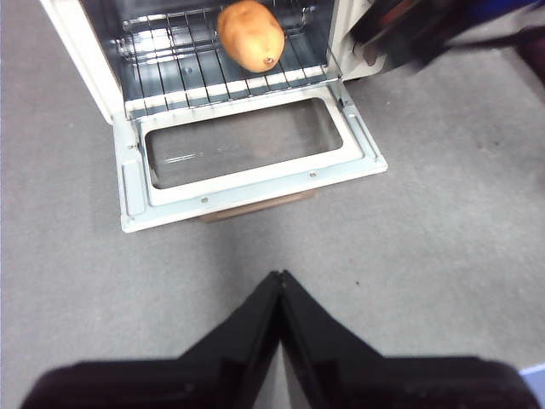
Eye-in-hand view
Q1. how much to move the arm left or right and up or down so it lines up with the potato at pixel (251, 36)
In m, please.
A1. Left by 0.030m, up by 0.094m.

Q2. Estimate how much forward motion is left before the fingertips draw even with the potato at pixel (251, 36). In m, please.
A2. 0.340m.

